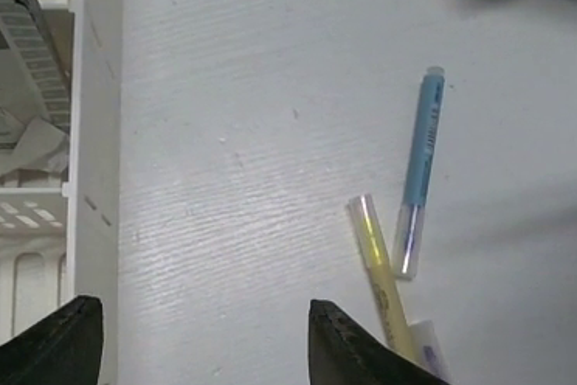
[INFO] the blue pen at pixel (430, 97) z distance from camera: 13.3 inches
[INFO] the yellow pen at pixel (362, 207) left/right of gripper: right
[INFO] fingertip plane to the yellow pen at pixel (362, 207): 5.5 inches
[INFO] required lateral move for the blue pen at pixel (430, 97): right
